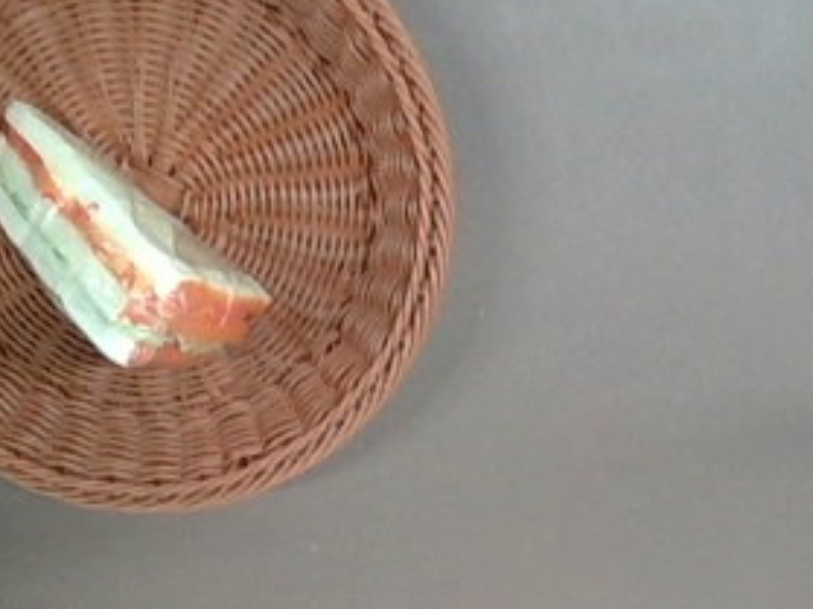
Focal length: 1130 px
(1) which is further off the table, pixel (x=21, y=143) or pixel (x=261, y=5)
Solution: Pixel (x=21, y=143) is higher.
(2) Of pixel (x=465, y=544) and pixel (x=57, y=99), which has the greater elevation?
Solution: It's pixel (x=57, y=99).
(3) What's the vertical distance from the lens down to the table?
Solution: It's 587 millimeters up.
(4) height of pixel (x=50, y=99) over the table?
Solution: Its height is 20 millimeters.
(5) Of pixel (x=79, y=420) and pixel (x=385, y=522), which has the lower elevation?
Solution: Pixel (x=385, y=522) is lower.
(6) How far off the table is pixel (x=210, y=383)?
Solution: It's 18 millimeters up.
